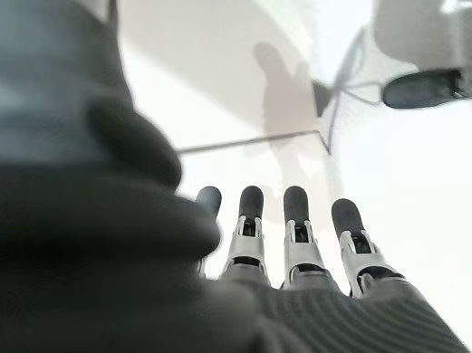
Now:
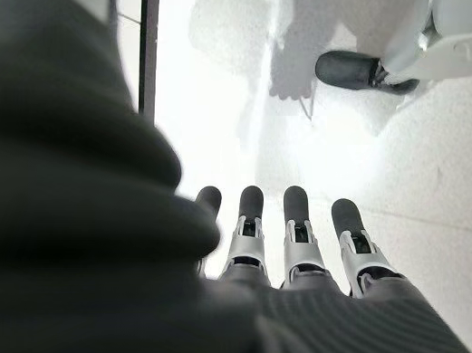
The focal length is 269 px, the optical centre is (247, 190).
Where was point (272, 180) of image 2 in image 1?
out of view
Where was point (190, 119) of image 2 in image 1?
[377, 195]
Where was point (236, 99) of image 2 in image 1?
[434, 158]
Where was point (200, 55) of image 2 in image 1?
[375, 127]
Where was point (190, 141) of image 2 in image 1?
[383, 219]
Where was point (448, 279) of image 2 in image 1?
out of view
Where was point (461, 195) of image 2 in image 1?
out of view
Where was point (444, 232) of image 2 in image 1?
out of view
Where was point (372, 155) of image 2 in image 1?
out of view
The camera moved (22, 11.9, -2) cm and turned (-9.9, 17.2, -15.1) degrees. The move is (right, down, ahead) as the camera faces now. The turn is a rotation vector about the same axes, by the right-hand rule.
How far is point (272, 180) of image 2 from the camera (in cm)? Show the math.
Same point in image 1: out of view, so can't triangulate
Depth by eye ~ 61.4 cm
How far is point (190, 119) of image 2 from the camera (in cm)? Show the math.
Same point in image 1: (377, 195)
Lens distortion: small
Corrected for the turn = (377, 195) rotated by (9.9, -17.2, 15.1) degrees = (289, 171)
Parallax in x = 289 - 190 = 99 px
Pixels from centre = 289 - 247 = 42 px
Depth = (focal length * move right - pixels from centre * move ahead) / parallax = (269 * 22 - 42 * (-2)) / 99 = (5918 - (-84)) / 99 = 6002 / 99 = 60.6 cm
